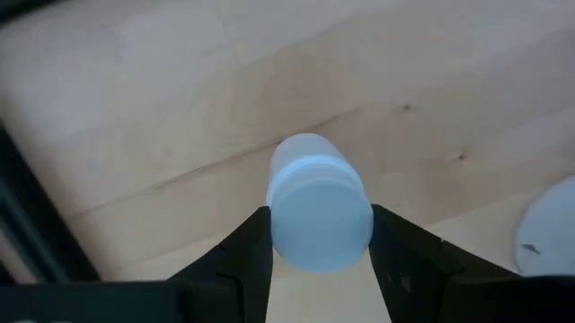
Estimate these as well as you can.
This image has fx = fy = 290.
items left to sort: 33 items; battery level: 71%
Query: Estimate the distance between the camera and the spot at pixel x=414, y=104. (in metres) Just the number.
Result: 0.192
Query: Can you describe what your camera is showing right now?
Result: A white cylindrical object with a rounded end sits between two black gripper fingers above a light wooden surface, with part of a round white object at the right edge and a dark bar at the left.
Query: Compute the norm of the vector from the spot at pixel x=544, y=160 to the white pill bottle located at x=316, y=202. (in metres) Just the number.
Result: 0.198
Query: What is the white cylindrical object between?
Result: The two black gripper fingers
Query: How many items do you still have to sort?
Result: I have 33 items left to sort.
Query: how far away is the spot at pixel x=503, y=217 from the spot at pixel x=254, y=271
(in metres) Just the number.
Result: 0.211
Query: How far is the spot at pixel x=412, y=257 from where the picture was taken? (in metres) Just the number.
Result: 0.070
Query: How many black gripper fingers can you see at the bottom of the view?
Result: Two
